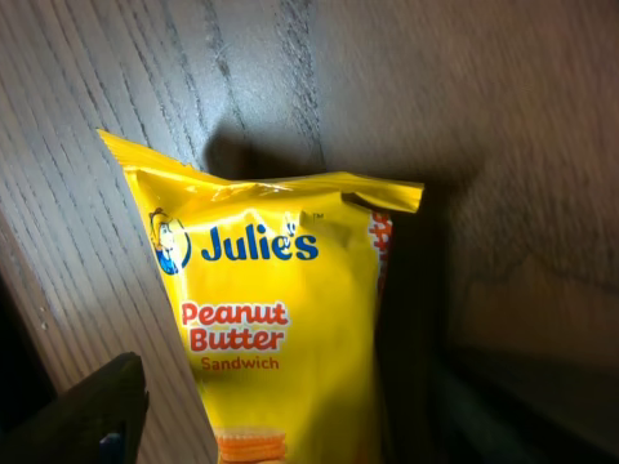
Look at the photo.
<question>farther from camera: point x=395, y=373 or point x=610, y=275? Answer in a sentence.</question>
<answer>Point x=395, y=373, it's more distant.</answer>
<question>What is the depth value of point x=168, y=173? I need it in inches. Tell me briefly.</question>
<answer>3.4 inches from the camera.</answer>
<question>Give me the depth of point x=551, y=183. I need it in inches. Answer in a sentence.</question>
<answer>The depth is 3.3 inches.</answer>
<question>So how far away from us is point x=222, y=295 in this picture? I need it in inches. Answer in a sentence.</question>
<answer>It's 3.2 inches away.</answer>
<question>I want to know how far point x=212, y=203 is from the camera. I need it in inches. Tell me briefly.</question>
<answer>3.1 inches or so.</answer>
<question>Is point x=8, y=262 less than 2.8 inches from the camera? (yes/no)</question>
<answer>no</answer>
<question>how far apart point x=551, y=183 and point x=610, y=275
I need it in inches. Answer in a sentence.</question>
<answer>It's about 0.8 inches.</answer>
